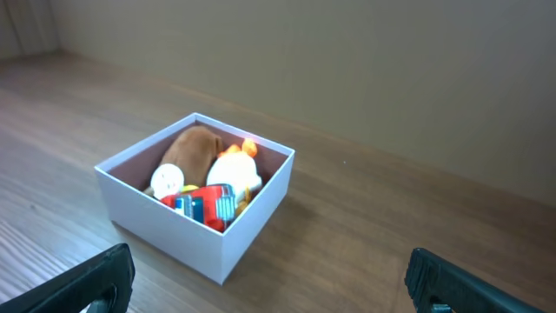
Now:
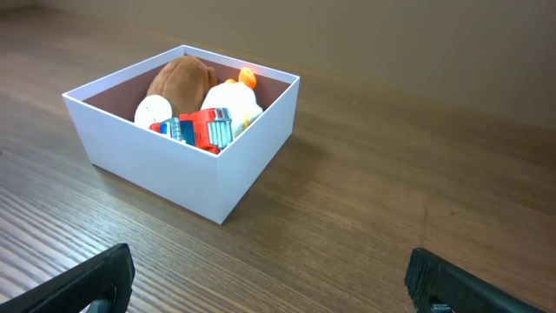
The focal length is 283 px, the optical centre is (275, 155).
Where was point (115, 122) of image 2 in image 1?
[136, 196]
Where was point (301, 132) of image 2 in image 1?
[293, 192]
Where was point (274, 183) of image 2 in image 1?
[268, 245]
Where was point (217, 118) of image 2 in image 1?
[223, 195]
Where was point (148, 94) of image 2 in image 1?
[164, 161]
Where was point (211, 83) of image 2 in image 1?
[218, 150]
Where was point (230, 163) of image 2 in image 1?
[233, 239]
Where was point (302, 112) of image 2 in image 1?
[295, 171]
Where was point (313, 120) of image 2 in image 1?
[305, 180]
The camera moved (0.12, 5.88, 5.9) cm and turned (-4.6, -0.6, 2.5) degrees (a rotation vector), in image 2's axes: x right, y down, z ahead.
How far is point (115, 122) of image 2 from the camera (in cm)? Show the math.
In image 1: (136, 196)
Lens distortion: small
Corrected for the turn = (136, 196) rotated by (4.6, 0.6, -2.5) degrees = (142, 179)
Shift in y = 179 - 122 = 57 px
Pixels from centre = 179 - 155 = 24 px
Depth = (focal length * move down - pixels from centre * move ahead) / shift = (283 * 5.88 - 24 * 5.9) / 57 = (1664.04 - 141.6) / 57 = 1522.44 / 57 = 26.7 cm
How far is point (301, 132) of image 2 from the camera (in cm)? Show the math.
In image 1: (293, 192)
Lens distortion: small
Corrected for the turn = (293, 192) rotated by (4.6, 0.6, -2.5) degrees = (297, 168)
Shift in y = 168 - 132 = 36 px
Pixels from centre = 168 - 155 = 13 px
Depth = (focal length * move down - pixels from centre * move ahead) / shift = (283 * 5.88 - 13 * 5.9) / 36 = (1664.04 - 76.7) / 36 = 1587.34 / 36 = 44.1 cm
